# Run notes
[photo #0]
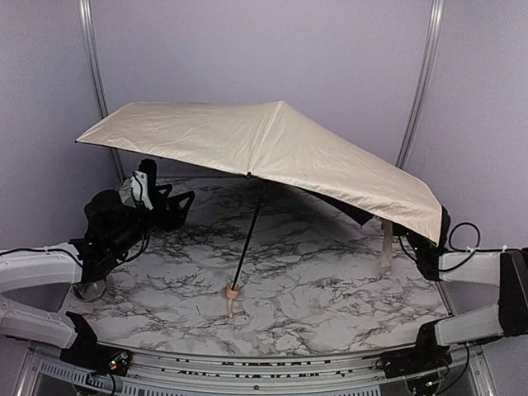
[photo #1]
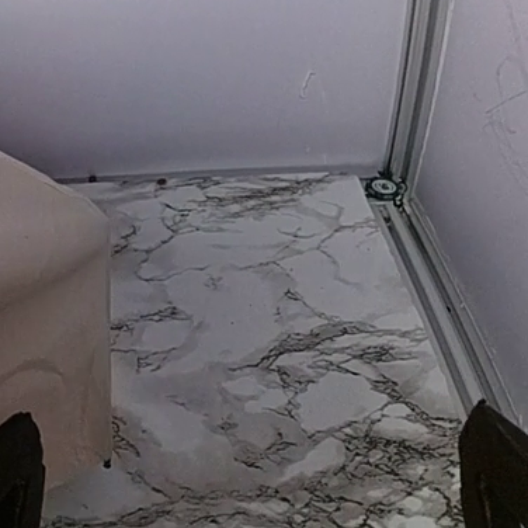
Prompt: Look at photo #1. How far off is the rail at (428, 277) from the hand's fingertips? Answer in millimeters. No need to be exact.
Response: 327mm

